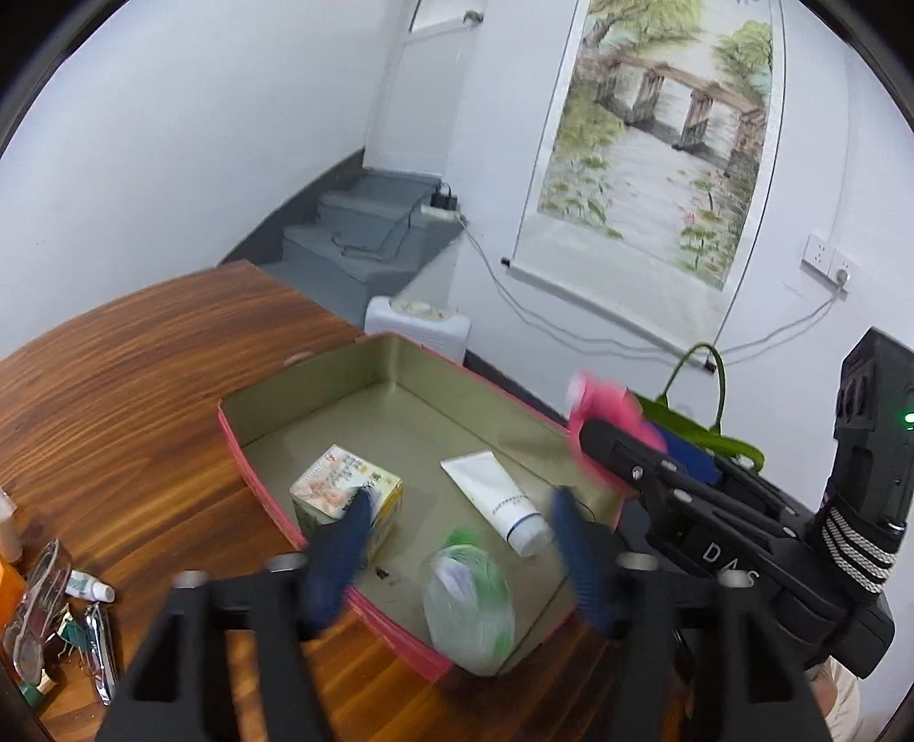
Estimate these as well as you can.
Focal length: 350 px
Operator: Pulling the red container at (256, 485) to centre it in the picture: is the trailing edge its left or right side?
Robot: left
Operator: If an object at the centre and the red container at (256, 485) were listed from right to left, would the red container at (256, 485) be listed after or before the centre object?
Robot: after
